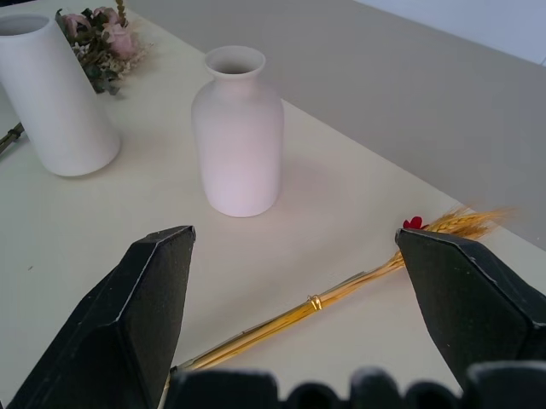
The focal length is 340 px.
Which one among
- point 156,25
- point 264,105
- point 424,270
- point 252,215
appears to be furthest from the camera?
point 156,25

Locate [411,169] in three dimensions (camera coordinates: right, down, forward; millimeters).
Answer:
(172, -41, 403)

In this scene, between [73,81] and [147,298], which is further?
[73,81]

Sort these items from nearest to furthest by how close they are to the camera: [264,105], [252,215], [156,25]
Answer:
[264,105]
[252,215]
[156,25]

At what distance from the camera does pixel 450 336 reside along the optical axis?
0.076 m

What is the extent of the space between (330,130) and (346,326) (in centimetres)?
26.8

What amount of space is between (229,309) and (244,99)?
165 millimetres

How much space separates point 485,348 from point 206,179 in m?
0.282

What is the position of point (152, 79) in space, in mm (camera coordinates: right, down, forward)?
(-175, -188, 506)

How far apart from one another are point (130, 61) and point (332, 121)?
0.315 metres

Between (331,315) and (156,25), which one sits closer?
(331,315)

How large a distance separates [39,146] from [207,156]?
18.1 centimetres

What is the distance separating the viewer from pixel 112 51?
1.554 feet

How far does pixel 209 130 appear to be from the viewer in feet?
0.902

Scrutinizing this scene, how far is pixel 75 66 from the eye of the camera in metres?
0.308

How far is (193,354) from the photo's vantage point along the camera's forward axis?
9.57 inches

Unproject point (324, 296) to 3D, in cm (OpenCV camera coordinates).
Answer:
(4.6, 7.6, 27.8)

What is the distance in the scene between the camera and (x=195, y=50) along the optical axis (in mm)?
577

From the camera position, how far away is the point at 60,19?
45.0 cm

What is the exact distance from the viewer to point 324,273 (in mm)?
296

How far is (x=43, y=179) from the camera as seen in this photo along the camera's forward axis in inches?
13.99

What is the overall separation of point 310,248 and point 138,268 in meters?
0.257

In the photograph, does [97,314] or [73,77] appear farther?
[73,77]
